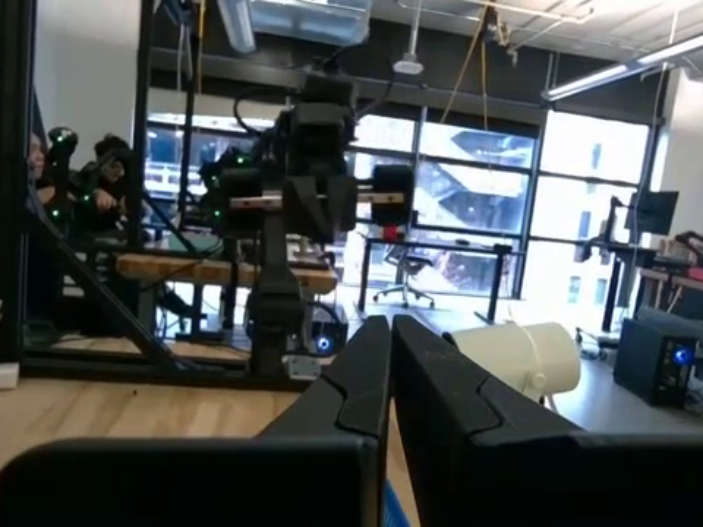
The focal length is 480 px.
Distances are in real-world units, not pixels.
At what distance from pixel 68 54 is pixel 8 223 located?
3473mm

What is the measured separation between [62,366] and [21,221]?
207 mm

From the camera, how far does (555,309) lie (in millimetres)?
4547

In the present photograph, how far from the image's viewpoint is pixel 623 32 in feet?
12.45

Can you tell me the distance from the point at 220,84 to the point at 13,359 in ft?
12.56

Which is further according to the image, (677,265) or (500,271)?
(500,271)

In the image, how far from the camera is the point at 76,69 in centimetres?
339.2

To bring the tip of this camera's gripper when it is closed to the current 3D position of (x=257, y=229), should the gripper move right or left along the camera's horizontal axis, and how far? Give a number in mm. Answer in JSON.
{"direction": "left", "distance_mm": 104}

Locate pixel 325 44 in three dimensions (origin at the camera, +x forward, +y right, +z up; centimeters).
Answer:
(406.7, -21.9, 187.4)

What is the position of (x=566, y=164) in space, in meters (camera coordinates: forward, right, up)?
(4.551, 2.056, 0.948)

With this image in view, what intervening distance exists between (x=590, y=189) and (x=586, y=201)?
0.12 meters

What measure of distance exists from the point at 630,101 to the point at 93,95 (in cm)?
463.6

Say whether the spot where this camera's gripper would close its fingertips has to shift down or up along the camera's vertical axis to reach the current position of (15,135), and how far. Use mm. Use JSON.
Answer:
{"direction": "up", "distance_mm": 184}

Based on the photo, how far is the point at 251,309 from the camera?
68.1 cm

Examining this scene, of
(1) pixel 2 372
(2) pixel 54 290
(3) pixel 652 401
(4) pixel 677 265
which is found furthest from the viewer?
(4) pixel 677 265

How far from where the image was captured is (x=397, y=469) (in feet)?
1.77

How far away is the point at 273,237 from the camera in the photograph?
0.72 m

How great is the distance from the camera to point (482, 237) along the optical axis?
15.054 feet

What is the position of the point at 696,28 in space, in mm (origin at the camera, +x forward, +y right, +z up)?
(3586, 2633, 1793)

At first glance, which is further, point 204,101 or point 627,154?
point 627,154

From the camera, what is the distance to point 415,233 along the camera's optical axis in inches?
179.87

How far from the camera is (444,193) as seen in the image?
4517 millimetres

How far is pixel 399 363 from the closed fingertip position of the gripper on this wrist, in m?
0.02

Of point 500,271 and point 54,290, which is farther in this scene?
point 500,271

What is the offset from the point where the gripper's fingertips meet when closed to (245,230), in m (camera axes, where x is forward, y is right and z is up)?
(0.360, -0.115, 0.050)

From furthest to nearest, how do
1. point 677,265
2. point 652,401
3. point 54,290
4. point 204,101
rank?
1. point 204,101
2. point 677,265
3. point 652,401
4. point 54,290

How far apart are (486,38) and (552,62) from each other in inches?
26.59
